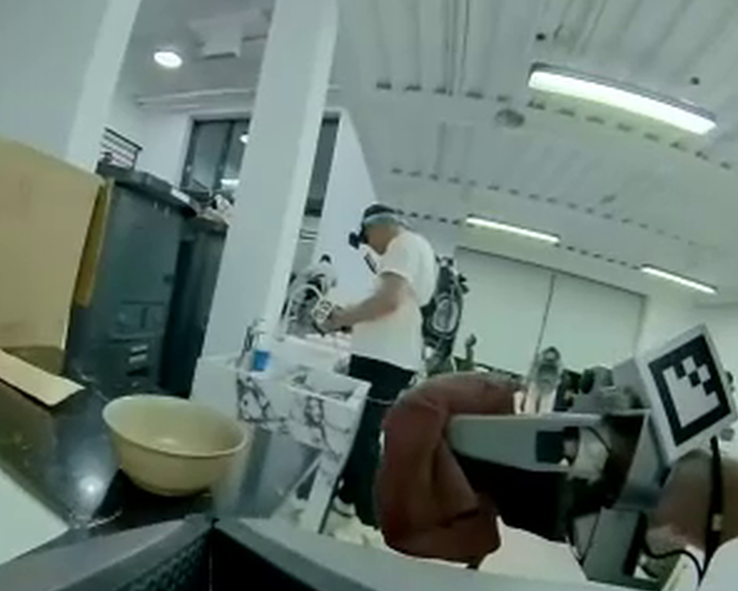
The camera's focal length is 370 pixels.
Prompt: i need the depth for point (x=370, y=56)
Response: 2.818 m

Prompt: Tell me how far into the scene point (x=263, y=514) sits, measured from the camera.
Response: 0.259 m

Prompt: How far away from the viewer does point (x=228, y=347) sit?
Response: 1.457 m

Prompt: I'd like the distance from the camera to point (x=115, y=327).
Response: 1.008 m

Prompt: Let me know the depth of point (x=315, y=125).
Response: 1.648 m

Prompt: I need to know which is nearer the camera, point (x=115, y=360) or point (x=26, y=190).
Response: Point (x=26, y=190)

